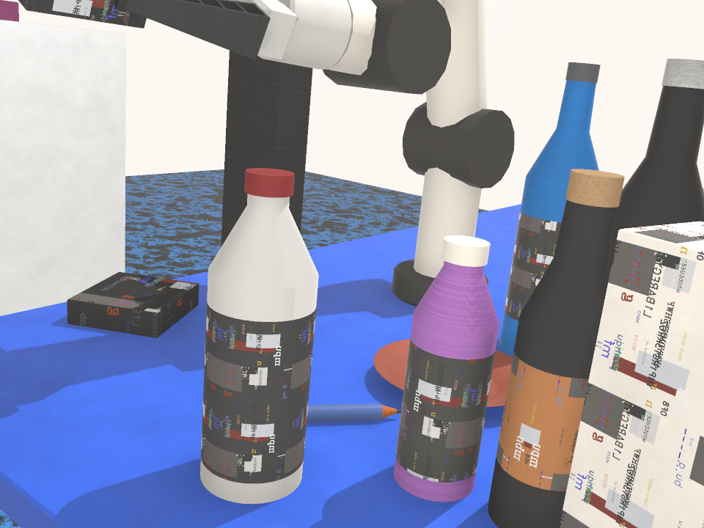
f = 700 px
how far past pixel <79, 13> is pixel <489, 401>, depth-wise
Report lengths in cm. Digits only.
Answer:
11.3
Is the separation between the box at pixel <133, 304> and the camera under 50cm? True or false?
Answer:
False
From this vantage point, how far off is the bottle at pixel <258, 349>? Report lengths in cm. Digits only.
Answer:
42.4
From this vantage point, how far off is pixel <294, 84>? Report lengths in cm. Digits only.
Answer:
185.8
